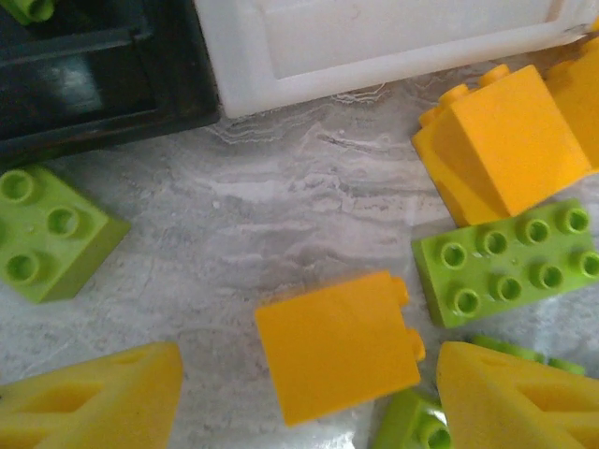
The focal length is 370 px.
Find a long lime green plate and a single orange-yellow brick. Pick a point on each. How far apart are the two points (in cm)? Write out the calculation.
Long lime green plate: at (510, 267), depth ~ 12.8 cm
Single orange-yellow brick: at (337, 345), depth ~ 9.8 cm
Offset across the image ~ 6.6 cm
Depth offset = 12.8 - 9.8 = 3.0 cm
Straight-line distance = sqrt(offset across the image**2 + depth offset**2) = sqrt(6.6**2 + 3.0**2) = 7.2 cm
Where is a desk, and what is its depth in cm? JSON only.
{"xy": [282, 207], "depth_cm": 13.2}
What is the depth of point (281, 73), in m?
0.100
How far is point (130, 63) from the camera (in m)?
0.090
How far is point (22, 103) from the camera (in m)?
0.090
